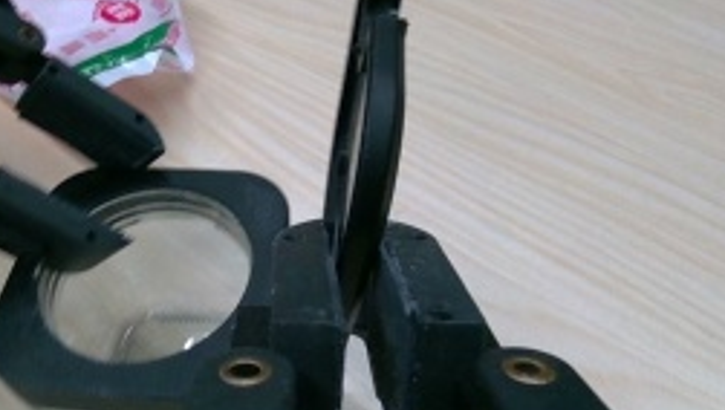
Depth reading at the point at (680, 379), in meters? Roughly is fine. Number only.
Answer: 0.24
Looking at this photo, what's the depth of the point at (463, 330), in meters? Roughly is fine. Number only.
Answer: 0.08
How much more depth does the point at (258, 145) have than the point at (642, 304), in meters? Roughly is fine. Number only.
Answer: 0.05
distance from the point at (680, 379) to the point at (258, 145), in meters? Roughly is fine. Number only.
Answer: 0.21
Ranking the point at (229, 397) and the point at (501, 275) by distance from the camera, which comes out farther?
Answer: point at (501, 275)
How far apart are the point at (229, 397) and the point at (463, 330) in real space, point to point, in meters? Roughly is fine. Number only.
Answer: 0.03
